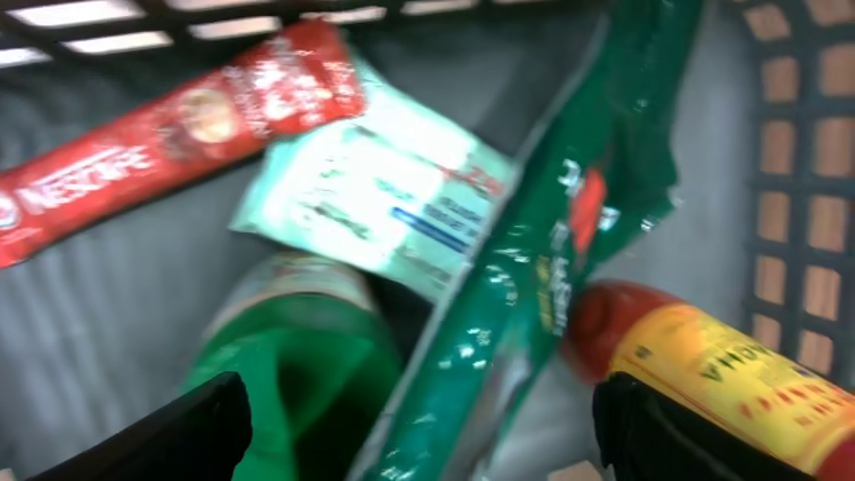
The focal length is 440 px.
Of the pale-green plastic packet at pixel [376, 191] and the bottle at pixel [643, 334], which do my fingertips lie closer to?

the pale-green plastic packet

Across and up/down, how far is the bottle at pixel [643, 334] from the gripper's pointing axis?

8.9 cm to the right / 4.1 cm down

